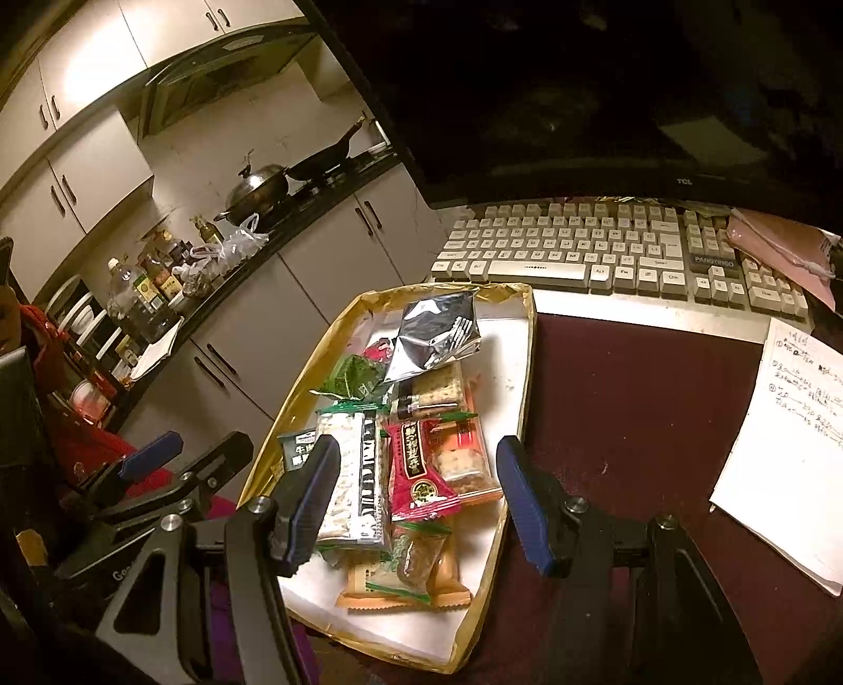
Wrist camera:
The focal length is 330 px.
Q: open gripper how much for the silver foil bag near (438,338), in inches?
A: 2.3in
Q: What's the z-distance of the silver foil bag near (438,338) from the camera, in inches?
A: 8.3in
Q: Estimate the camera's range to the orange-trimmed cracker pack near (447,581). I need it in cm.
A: 14.7cm
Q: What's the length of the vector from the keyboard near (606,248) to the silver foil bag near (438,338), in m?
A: 0.199m
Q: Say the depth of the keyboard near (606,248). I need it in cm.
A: 26.3cm
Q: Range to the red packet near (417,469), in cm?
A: 15.5cm
